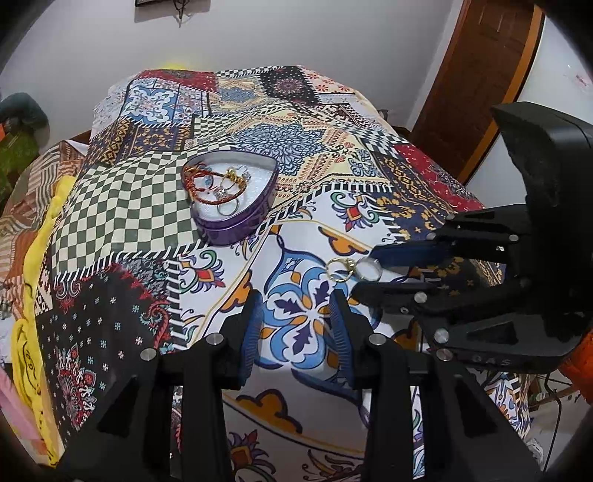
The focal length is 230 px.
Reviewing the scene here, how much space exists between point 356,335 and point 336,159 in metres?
0.21

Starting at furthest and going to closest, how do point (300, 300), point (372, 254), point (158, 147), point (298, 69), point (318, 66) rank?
point (318, 66) > point (298, 69) > point (158, 147) > point (372, 254) > point (300, 300)

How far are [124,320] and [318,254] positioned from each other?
162 mm

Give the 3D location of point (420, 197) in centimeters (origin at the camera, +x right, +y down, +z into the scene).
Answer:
(16.0, -5.4, 26.4)

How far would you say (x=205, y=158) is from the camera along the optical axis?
8.83 inches

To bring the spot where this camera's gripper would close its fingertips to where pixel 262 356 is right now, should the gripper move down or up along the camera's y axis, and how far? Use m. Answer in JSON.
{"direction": "down", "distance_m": 0.034}

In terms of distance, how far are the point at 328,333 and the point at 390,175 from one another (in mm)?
234

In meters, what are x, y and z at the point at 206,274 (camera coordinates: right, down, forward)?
(-0.075, 0.030, 0.177)

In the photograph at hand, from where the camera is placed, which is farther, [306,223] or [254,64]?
[254,64]

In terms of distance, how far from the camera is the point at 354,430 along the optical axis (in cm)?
8.2

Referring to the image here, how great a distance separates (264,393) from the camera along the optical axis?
0.344ft

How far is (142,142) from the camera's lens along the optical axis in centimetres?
30.8

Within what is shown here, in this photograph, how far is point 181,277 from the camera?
17.3 cm

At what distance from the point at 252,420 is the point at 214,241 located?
0.15 m

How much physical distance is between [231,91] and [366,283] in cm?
64.5

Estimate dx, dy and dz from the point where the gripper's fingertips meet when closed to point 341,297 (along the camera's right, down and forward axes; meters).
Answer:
(0.023, -0.005, -0.017)

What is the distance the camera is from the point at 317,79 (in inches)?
23.85

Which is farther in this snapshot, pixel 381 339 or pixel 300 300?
pixel 300 300

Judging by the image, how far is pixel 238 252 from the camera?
197 millimetres

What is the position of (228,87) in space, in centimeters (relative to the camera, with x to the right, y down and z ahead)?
(-20.5, -44.7, 54.6)

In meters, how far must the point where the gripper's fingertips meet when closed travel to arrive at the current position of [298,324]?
0.02

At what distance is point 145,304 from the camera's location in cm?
14.5

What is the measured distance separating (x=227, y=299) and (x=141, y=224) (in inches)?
5.08

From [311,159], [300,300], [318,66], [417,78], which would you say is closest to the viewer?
[300,300]

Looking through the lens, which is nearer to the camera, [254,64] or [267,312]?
[267,312]

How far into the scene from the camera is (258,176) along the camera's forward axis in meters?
0.22

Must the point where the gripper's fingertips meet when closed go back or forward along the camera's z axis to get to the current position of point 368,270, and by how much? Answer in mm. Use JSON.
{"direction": "forward", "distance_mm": 30}
